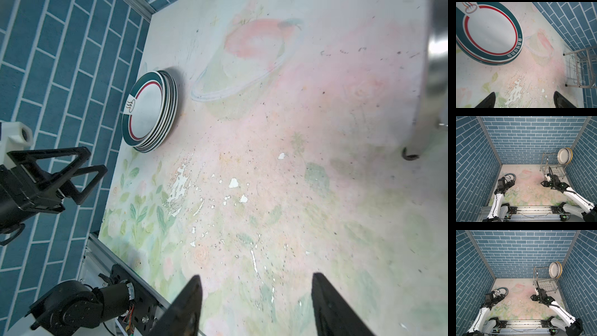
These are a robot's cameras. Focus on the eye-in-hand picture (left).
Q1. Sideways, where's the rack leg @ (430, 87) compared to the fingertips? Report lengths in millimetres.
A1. right: 115 millimetres

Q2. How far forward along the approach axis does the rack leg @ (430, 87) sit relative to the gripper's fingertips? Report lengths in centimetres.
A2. approximately 7.3 centimetres

